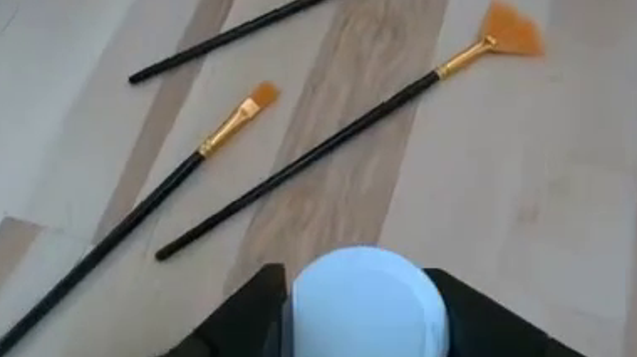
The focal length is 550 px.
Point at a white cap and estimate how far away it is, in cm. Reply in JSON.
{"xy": [367, 305], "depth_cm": 8.6}
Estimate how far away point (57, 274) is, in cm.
19.2
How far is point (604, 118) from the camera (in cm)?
21.5
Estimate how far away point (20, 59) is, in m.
0.231
